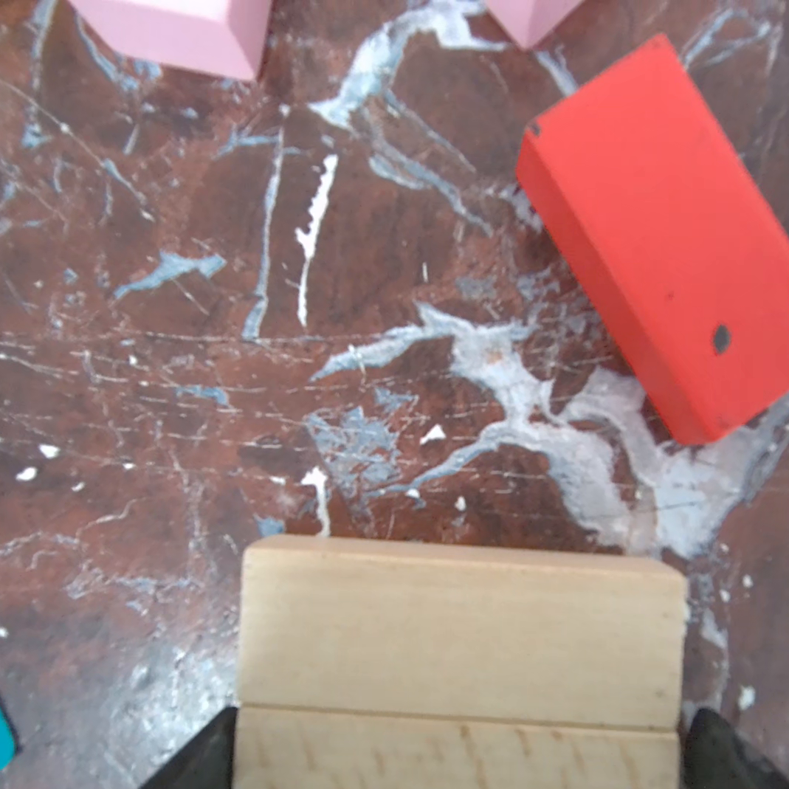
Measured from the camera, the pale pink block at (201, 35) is 8.9 centimeters away.
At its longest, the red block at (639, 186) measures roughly 6.0 centimeters.
